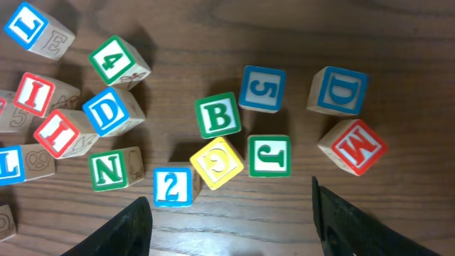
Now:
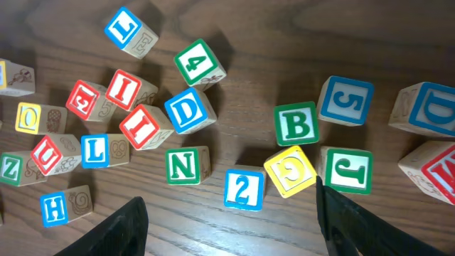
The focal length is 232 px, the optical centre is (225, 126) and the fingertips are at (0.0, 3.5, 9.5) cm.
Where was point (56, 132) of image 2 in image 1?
out of view
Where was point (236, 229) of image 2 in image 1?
[175, 227]
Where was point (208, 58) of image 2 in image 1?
[125, 55]
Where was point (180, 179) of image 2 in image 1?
[106, 184]
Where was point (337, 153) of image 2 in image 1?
[258, 140]
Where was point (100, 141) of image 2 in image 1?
[12, 154]
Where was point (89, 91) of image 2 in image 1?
out of view
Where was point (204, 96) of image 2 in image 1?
[128, 95]
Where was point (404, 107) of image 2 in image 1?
[315, 91]
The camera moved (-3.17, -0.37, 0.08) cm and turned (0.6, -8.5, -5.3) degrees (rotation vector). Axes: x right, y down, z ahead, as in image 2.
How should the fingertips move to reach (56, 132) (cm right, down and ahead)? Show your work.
Match in image 1: out of view, so can't triangulate
Estimated depth ≈ 24.7 cm
Right of the camera ≈ -18.2 cm
Down from the camera ≈ 0.6 cm
Offset = (right, down, depth) - fingertips = (-18.2, 0.6, 24.7) - (0.0, 3.5, 9.5) = (-18.2, -2.9, 15.2) cm
If I closed now, would that point be between the fingertips? no
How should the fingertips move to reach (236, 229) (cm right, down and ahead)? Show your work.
Match in image 1: (175, 227)
Lens distortion: small
Without the rotation = (175, 227) rotated by (-0.6, 8.5, 5.3) degrees = (201, 224)
Parallax in x = 201 - 236 = -35 px
Pixels from centre = 201 - 225 = -24 px
Depth = (focal length · move right - pixels from centre · move ahead) / parallax = (232 · (-3.17) - (-24) · 0.08) / (-35) = (-735.44 - (-1.92)) / (-35) = -733.52 / (-35) = 21.0 cm
Right of the camera = (x - centre x) · depth / focal length = (236 - 225) · 21.0 / 232 = 1.0 cm
Down from the camera = (y - centre y) · depth / focal length = (229 - 126) · 21.0 / 232 = 9.3 cm
Offset = (right, down, depth) - fingertips = (1.0, 9.3, 21.0) - (0.0, 3.5, 9.5) = (1.0, 5.8, 11.5) cm
If I closed now, would that point be between the fingertips? no
